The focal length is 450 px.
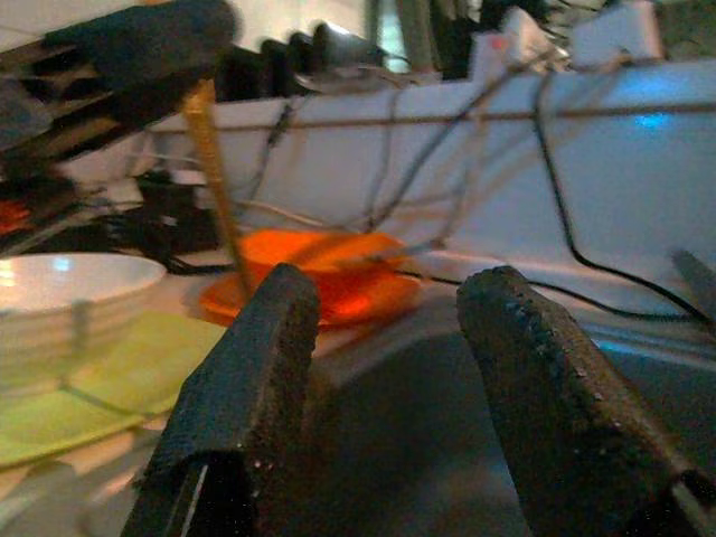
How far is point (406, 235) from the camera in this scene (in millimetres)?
556

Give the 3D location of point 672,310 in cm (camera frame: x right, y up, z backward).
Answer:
(29.1, -3.9, -41.1)

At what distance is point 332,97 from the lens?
58.2 cm

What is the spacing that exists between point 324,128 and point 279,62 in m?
0.202

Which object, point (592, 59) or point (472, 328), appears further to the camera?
point (592, 59)

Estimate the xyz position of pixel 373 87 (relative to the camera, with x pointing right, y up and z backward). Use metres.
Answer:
(0.020, 0.215, -0.537)

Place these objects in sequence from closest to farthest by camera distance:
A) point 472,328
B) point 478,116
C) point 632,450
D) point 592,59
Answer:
point 632,450, point 472,328, point 592,59, point 478,116

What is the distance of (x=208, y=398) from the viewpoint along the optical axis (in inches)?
2.47

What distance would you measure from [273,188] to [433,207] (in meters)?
0.278

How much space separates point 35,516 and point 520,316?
8.31 inches

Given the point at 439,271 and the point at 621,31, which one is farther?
the point at 439,271

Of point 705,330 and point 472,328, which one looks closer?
point 472,328

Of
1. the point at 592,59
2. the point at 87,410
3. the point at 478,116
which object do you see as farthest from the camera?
the point at 478,116

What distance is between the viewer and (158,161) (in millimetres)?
808

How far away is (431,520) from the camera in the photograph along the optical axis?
0.392m

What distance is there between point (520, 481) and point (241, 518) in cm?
4.5

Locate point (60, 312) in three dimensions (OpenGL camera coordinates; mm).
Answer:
(-158, -24, -241)

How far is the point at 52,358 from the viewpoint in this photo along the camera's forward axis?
256 millimetres

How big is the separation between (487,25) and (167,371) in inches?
19.73

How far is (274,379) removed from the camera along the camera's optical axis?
66mm

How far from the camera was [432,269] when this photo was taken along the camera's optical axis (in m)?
0.548

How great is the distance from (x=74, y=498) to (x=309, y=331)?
0.175 metres

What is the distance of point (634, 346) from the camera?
1.238 ft
